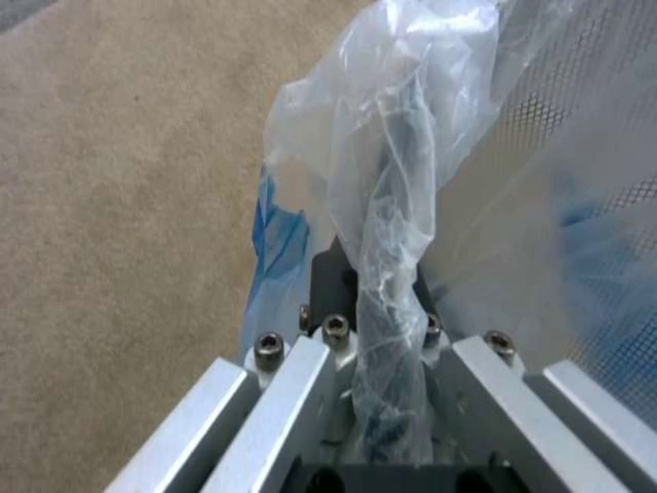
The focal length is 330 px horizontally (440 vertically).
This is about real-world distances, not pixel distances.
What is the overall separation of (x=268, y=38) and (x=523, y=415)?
1.957 feet

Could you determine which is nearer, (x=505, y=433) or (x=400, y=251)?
(x=505, y=433)

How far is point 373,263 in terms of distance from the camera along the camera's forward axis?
0.103 m

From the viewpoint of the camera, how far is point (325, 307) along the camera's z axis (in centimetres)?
11.6

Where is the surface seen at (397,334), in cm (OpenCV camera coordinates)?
(2.0, 1.9, 9.8)

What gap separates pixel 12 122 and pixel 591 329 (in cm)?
62.5

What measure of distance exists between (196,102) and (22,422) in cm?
35.6

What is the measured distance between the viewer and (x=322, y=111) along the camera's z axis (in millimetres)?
136

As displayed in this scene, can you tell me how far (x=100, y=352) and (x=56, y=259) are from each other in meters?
0.102

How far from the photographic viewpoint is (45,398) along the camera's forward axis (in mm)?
338

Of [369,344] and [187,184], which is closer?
[369,344]

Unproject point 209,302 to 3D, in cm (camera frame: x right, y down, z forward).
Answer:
(-14.8, 5.0, 41.1)

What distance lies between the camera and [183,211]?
441 mm

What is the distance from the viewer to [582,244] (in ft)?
0.608

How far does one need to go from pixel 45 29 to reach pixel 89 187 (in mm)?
220

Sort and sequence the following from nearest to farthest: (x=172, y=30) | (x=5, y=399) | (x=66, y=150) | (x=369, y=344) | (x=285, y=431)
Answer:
(x=285, y=431), (x=369, y=344), (x=5, y=399), (x=66, y=150), (x=172, y=30)

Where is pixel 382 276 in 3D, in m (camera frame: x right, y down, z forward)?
(0.016, 0.007, 0.102)

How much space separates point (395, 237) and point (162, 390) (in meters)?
0.358

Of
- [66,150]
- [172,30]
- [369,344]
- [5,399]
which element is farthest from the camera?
[172,30]

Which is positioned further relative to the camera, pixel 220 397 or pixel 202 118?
pixel 202 118

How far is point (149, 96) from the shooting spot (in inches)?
18.93

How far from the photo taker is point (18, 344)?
347mm

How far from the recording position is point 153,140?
46.1cm
